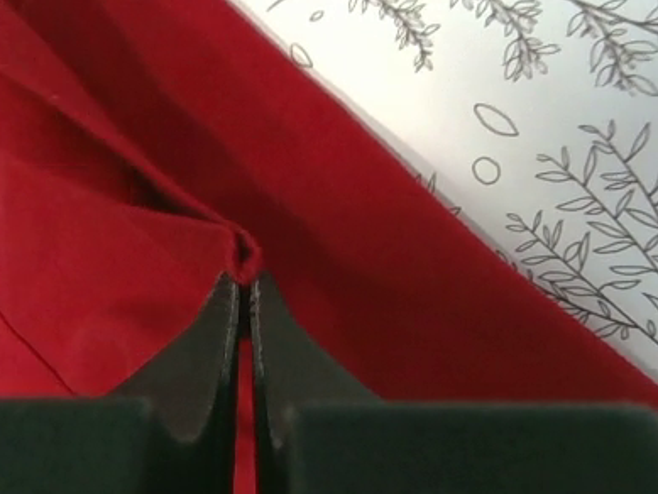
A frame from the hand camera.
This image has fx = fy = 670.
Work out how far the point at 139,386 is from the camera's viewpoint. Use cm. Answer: Its depth is about 8.3 cm.
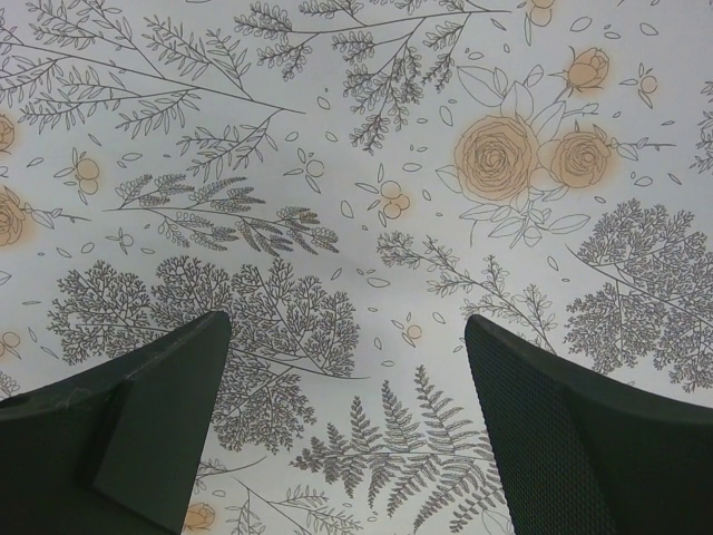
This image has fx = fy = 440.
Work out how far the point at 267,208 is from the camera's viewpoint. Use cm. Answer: Its depth is about 20.7 cm.
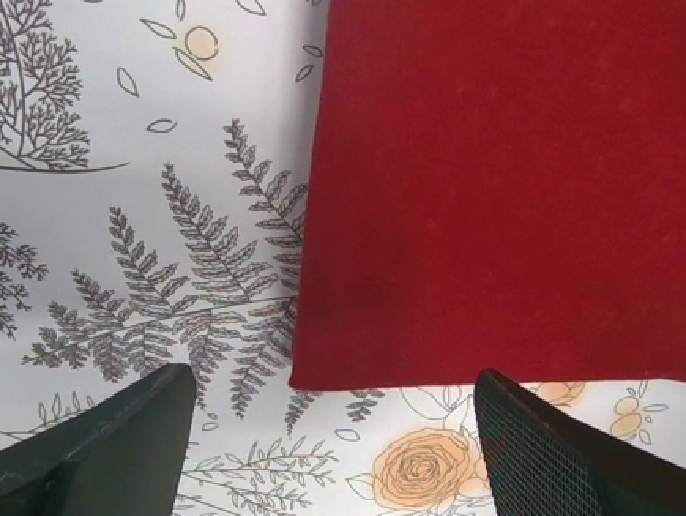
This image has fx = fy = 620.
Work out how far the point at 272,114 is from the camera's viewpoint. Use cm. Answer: Its depth is about 15.4 cm.
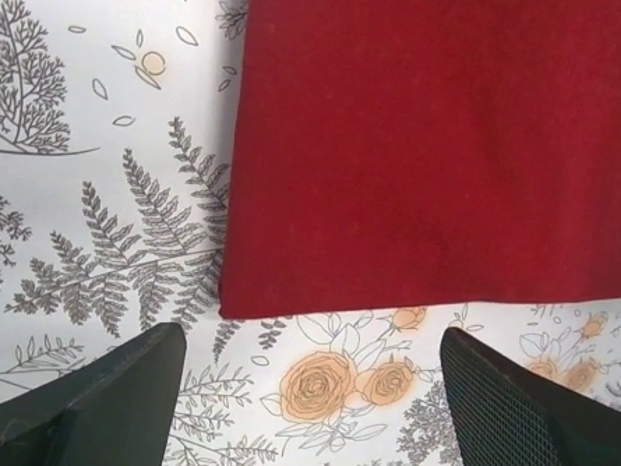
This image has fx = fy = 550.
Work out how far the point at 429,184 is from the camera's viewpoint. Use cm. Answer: Its depth is about 22.9 cm.
